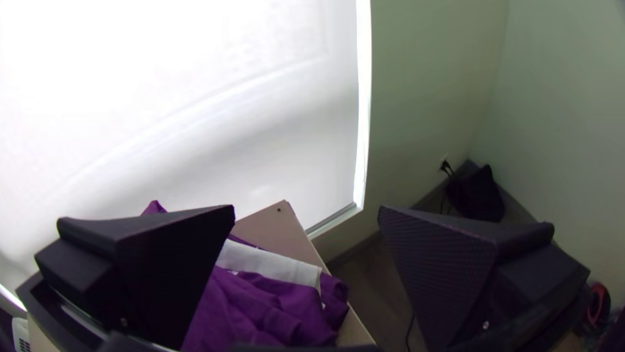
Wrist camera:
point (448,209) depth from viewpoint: 133.8 cm.
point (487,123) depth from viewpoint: 109.0 cm.
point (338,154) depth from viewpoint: 66.0 cm.
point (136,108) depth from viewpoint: 30.5 cm.
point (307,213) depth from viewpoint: 78.4 cm.
